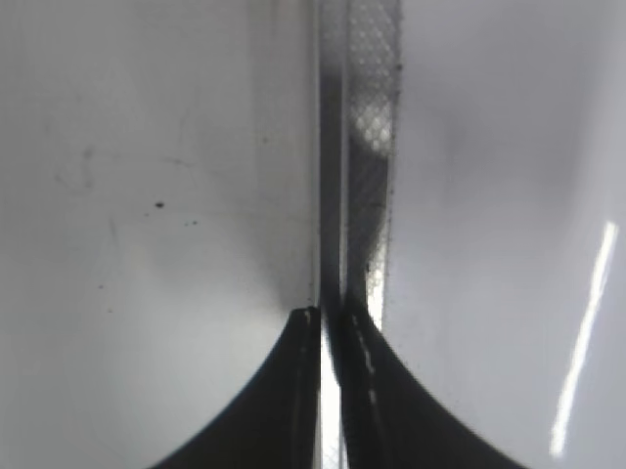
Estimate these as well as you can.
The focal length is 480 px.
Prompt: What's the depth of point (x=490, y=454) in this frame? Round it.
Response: about 6cm

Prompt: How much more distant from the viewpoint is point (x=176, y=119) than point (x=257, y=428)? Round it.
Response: about 3cm

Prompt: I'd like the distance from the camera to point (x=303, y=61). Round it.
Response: about 10cm

